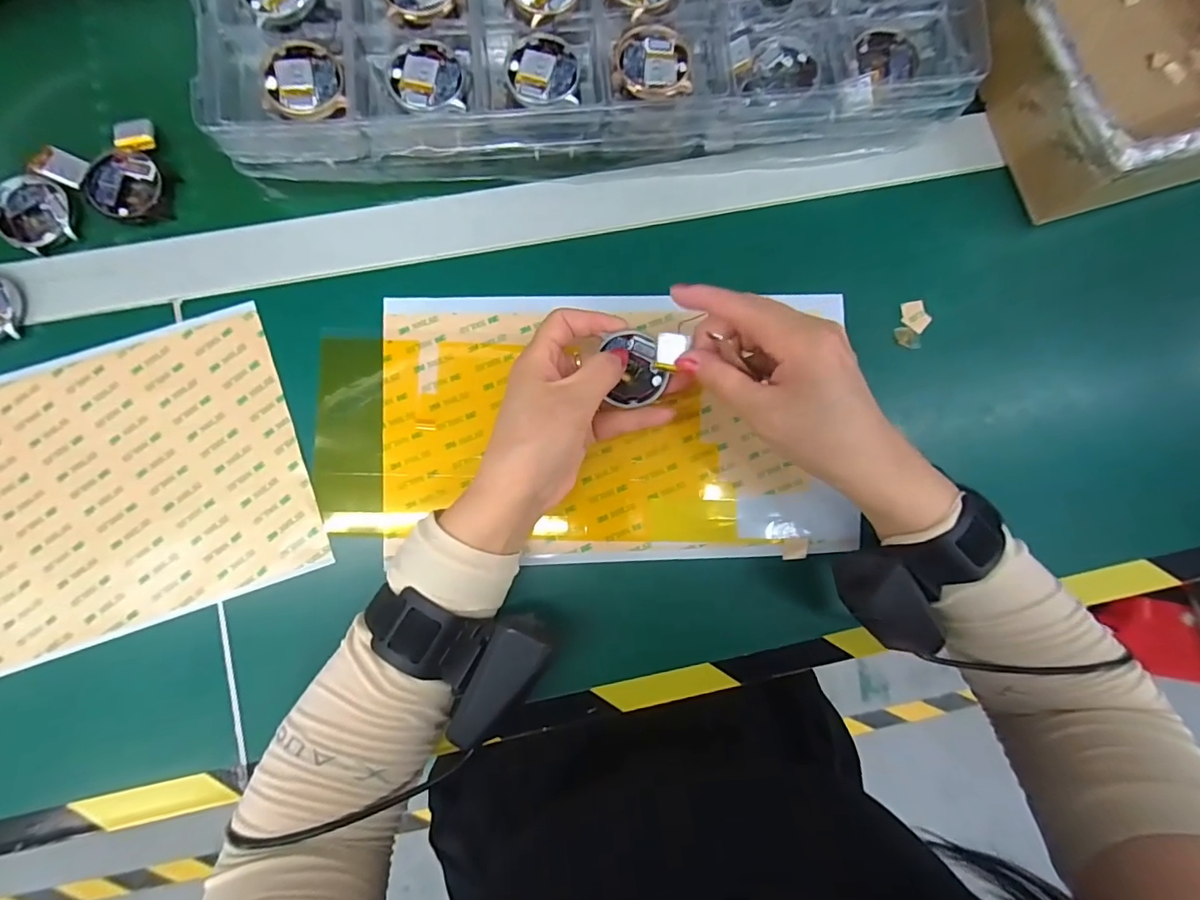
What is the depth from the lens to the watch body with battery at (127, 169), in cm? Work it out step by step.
Edge pixels: (123, 121), (123, 221)
Actual span across the line of sight ≈ 6.3 cm
Span in pixels = 221 - 121 = 100 px
Focal length ≈ 510 px
Distance = focal length × actual span / span in pixels = 510 × 6.3 / 100 = 32.1 cm
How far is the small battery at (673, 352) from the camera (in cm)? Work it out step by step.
Edge pixels: (672, 332), (672, 372)
Actual span across the line of sight ≈ 2.2 cm
Span in pixels = 372 - 332 = 40 px
Distance = focal length × actual span / span in pixels = 510 × 2.2 / 40 = 28.1 cm
